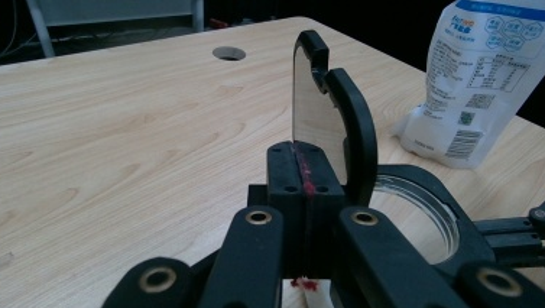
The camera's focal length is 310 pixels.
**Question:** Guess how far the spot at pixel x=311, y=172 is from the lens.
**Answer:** Around 9.2 cm.

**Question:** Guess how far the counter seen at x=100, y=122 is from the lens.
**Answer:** Around 30.4 cm.

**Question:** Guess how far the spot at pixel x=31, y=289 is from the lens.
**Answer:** Around 18.2 cm.

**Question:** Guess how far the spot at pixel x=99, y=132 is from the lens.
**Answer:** Around 29.2 cm.

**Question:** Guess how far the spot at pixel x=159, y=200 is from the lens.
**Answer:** Around 24.5 cm.

